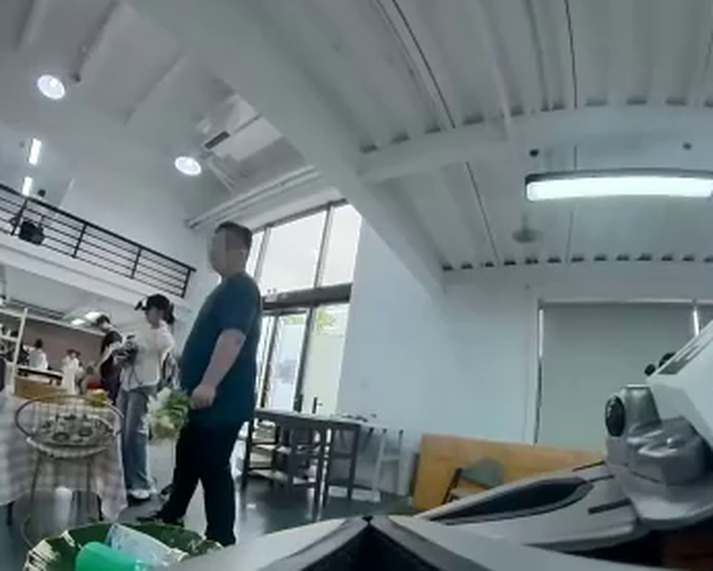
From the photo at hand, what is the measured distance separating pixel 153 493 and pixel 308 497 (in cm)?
135.6

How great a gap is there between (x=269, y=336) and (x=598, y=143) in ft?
15.194

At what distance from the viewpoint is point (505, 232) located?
286.7 centimetres

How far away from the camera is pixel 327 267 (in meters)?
4.902

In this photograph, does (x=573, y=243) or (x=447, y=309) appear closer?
(x=573, y=243)

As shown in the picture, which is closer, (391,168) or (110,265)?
(391,168)

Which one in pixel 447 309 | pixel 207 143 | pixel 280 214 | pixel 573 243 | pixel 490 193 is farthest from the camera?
pixel 280 214

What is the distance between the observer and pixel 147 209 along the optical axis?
5529 mm

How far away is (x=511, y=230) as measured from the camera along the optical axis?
2807 millimetres

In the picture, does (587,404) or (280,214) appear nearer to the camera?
(587,404)

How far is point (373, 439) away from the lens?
2.994m

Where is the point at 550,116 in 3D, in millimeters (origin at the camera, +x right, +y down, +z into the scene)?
(1085, -1027, 1622)

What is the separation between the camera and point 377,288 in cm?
410.2

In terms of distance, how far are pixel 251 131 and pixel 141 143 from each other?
2.282 m

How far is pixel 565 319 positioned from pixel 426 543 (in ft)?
12.331

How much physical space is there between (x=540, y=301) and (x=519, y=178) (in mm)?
1569

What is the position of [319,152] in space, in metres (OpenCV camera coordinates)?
(-0.225, -0.829, 1.950)

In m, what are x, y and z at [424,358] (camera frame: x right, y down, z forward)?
(0.787, 0.820, 3.455)

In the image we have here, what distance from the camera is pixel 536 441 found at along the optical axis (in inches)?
104.49

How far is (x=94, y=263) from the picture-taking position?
470.8cm

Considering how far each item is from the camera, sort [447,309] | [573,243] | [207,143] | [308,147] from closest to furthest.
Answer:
[308,147], [573,243], [447,309], [207,143]

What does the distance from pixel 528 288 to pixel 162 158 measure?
21.192 feet

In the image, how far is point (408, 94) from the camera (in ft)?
5.882
